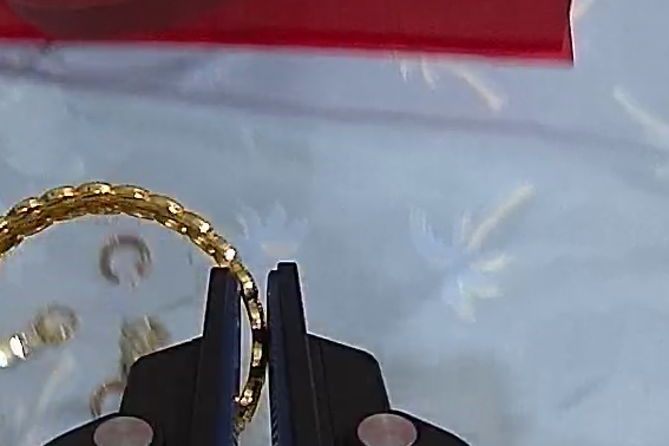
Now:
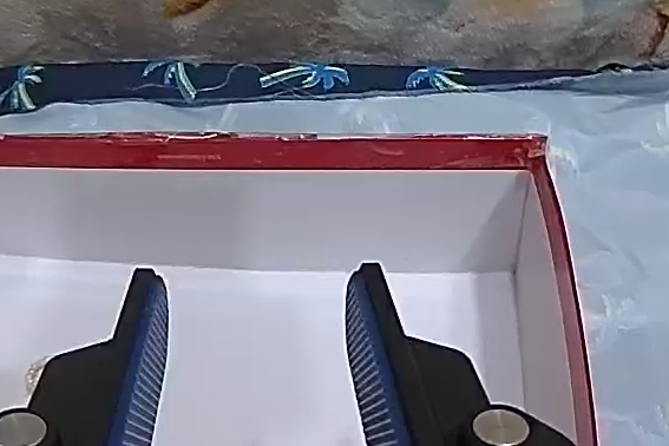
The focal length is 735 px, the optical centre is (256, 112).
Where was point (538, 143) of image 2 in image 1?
out of view
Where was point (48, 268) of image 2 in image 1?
out of view
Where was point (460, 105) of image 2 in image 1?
out of view
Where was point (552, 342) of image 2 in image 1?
out of view
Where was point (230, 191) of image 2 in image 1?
out of view
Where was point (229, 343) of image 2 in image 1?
out of view
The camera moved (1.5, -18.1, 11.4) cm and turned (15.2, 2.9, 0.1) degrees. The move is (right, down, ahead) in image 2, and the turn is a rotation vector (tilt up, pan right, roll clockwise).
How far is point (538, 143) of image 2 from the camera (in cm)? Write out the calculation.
Same point in image 1: out of view, so can't triangulate
Depth ≈ 30.4 cm
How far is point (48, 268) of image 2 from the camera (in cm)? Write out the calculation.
Same point in image 1: out of view, so can't triangulate
Depth ≈ 40.6 cm
